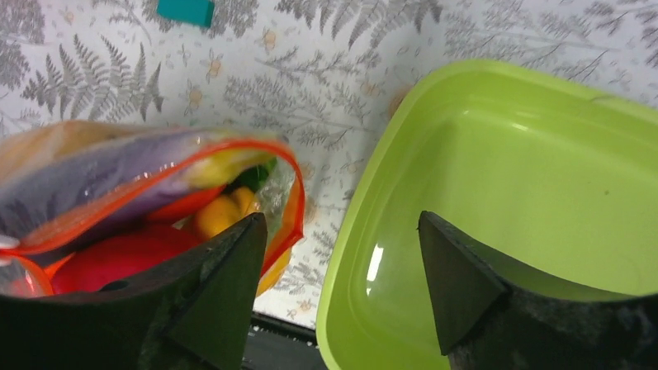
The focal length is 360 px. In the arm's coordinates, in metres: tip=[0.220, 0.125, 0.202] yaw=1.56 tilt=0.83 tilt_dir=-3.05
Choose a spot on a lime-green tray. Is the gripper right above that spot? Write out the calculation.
Lime-green tray: at (547, 163)
Spot straight below the gripper: (360, 192)
Offset right in the image ≈ 0.168 m
Offset up in the image ≈ 0.020 m
Image right, in the arm's axes = (cos(yaw), sin(yaw)) = (cos(1.56), sin(1.56)) = (0.011, 1.000)
Image up, in the arm's axes = (-sin(yaw), cos(yaw)) = (-1.000, 0.011)
Move = offset right × image right + offset up × image up = 0.168 × (0.011, 1.000) + 0.020 × (-1.000, 0.011) = (-0.018, 0.168) m
New position = tip + move = (0.220, 0.125) + (-0.018, 0.168) = (0.202, 0.293) m
Distance to move = √((-0.018)² + 0.168²) = 0.169 m
Lined up (within 0.02 m)? 0.169 ≥ 0.02, so no
